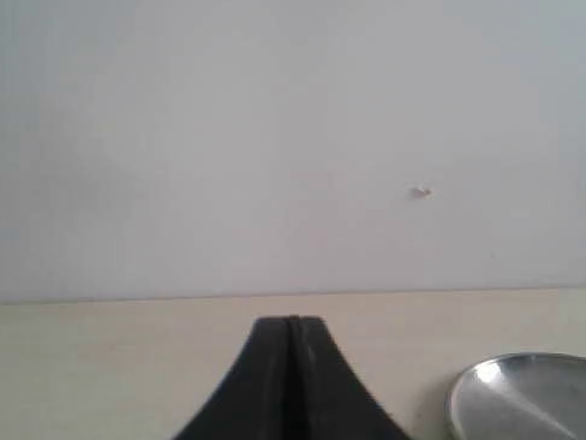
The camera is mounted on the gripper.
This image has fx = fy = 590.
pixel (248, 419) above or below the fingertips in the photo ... below
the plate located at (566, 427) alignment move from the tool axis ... right by 21.2 centimetres, then down by 25.1 centimetres
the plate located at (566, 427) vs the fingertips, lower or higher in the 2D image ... lower
